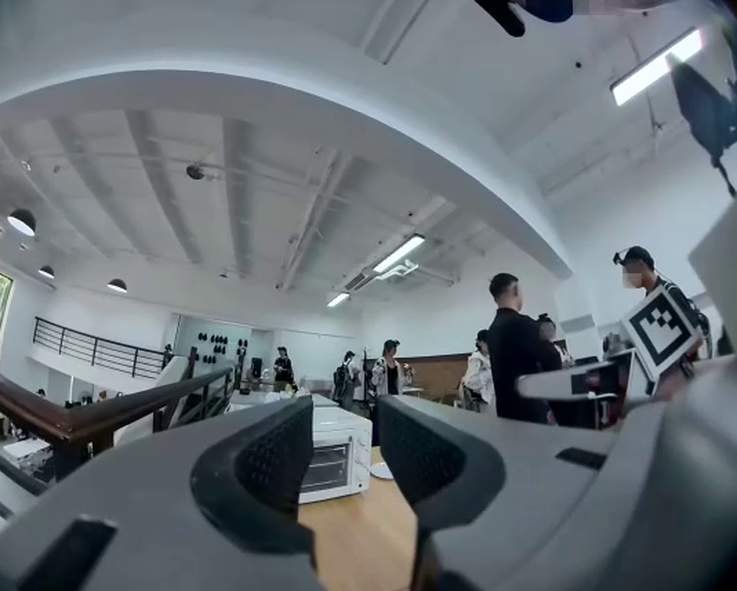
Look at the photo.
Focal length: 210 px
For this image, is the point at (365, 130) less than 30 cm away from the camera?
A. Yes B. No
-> B
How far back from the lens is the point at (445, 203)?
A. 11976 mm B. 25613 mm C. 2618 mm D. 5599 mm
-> C
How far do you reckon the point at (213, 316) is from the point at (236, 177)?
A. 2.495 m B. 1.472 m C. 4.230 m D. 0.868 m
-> C
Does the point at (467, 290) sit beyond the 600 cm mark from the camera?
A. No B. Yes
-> A
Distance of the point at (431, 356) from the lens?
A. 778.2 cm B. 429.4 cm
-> B
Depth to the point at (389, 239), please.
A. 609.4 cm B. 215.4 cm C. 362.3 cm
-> C
